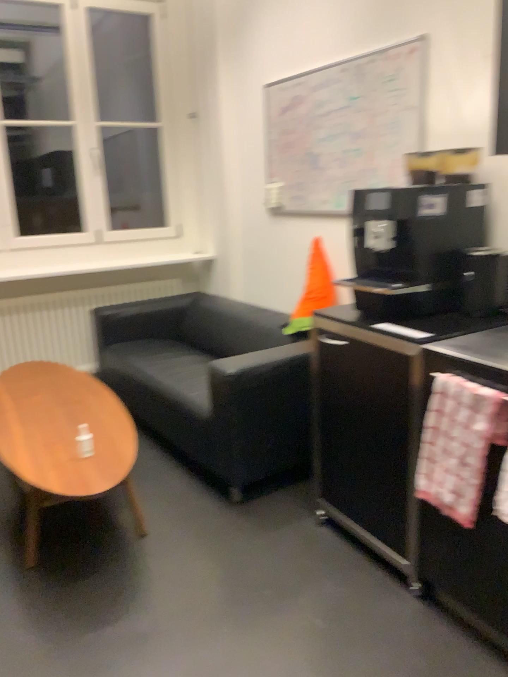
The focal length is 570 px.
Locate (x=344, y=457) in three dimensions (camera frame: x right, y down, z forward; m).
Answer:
(0.35, 0.48, 2.16)

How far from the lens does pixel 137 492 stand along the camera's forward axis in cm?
264

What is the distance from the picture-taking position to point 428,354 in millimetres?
1748

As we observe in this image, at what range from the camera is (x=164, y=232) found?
4.25 m

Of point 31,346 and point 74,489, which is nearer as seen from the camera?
point 74,489

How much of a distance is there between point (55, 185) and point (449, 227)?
2.80 metres

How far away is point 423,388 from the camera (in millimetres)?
1702

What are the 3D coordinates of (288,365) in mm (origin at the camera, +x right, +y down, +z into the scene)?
(144, 138, 2301)

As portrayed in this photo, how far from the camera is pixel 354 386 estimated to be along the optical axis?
2.07 m

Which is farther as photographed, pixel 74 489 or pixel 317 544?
pixel 317 544

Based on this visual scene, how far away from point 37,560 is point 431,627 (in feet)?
4.75

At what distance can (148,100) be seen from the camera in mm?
4070

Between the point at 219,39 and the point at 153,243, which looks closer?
the point at 219,39

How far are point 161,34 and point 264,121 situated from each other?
1169 mm

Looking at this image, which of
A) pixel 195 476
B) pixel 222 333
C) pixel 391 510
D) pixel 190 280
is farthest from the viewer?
pixel 190 280

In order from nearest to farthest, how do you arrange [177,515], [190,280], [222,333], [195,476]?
[177,515], [195,476], [222,333], [190,280]

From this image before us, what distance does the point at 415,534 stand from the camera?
1.81m

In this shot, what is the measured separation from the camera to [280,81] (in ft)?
10.1

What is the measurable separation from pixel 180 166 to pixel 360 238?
2.48m

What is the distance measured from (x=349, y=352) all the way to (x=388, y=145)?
100cm

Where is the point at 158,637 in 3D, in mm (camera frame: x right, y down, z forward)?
(-296, 965, 1786)

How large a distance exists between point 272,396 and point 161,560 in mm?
763

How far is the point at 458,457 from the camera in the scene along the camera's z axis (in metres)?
1.59
